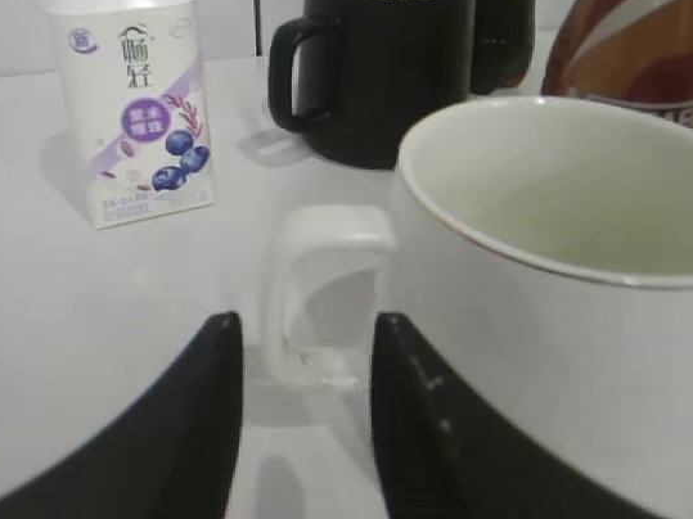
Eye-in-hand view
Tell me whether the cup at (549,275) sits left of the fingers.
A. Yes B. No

B

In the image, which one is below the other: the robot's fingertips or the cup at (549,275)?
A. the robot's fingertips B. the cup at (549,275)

A

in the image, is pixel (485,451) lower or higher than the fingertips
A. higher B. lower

B

